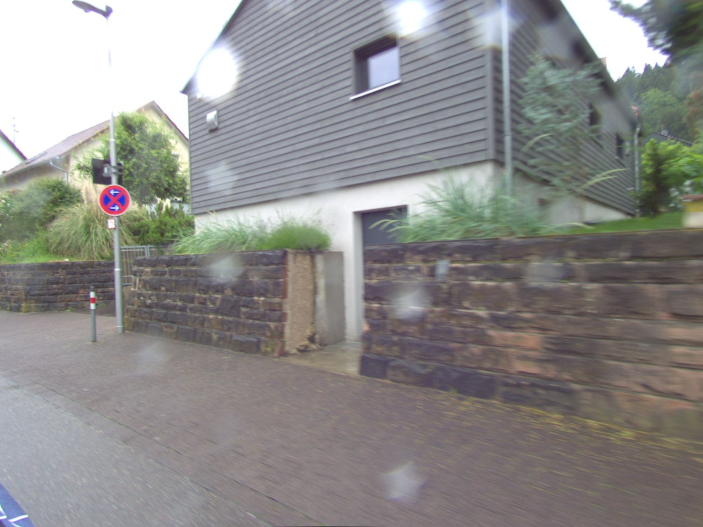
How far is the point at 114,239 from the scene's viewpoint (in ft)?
45.3

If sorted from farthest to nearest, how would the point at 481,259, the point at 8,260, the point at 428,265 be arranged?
the point at 8,260
the point at 428,265
the point at 481,259

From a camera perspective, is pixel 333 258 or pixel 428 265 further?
pixel 333 258

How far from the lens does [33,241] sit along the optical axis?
52.3 feet

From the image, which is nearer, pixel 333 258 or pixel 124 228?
pixel 333 258

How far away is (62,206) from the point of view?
1533cm

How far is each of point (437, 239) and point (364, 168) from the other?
222 centimetres

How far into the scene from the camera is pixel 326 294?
651 cm

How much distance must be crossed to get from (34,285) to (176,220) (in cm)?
504

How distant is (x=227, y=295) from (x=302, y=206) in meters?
2.00

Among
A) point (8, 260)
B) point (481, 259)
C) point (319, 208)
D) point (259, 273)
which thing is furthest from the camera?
point (8, 260)

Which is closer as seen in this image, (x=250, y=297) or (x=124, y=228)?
(x=250, y=297)

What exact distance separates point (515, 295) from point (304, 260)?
309 centimetres

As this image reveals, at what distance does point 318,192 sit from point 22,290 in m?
10.9

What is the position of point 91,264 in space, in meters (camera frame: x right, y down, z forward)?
(-8.03, 0.02, 13.18)

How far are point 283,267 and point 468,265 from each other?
2.59 m

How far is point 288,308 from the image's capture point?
5886 millimetres

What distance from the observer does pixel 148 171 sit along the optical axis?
18.6m

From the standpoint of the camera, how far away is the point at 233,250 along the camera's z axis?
23.3ft

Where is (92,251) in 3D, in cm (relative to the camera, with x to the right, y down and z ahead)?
(-831, -36, 1371)

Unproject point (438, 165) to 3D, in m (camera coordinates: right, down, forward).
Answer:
(1.13, -1.24, 5.76)

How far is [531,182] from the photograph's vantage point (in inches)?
182

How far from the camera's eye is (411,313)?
4613 millimetres
